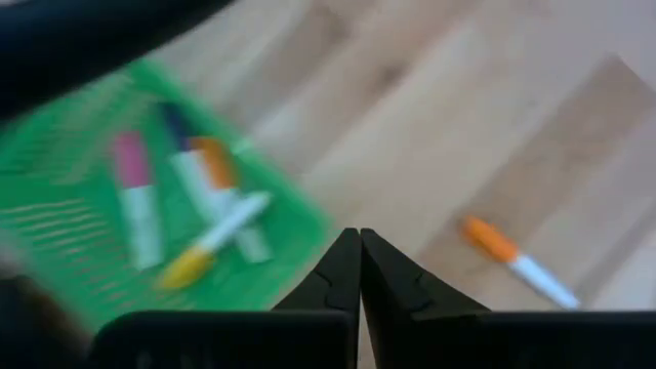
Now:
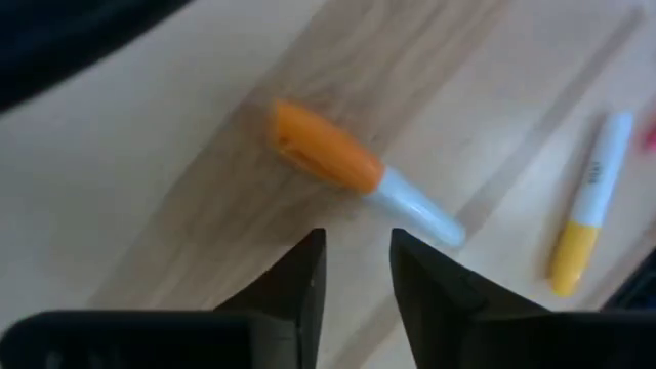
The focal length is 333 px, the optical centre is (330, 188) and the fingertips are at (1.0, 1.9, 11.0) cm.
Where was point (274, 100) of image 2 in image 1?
[466, 215]
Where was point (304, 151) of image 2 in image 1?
[480, 240]
